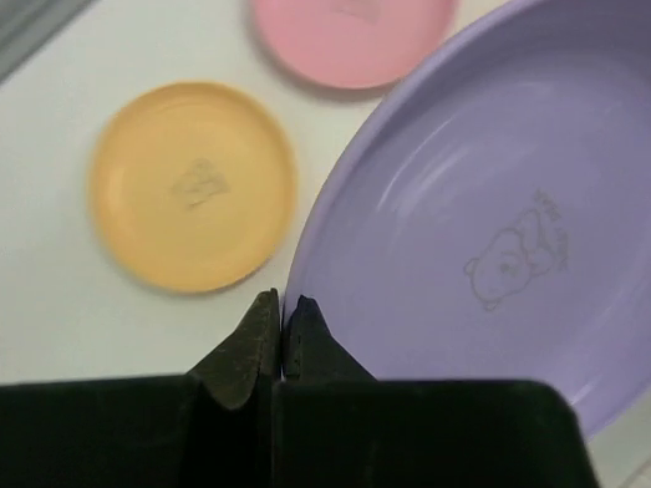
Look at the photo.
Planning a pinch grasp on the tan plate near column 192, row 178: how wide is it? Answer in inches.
Approximately 7.6 inches.
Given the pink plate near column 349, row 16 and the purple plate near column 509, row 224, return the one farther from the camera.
The more distant is the pink plate.
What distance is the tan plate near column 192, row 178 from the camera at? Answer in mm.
Looks like 474 millimetres.
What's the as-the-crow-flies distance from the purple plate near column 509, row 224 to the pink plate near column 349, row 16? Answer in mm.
About 374 millimetres apart.
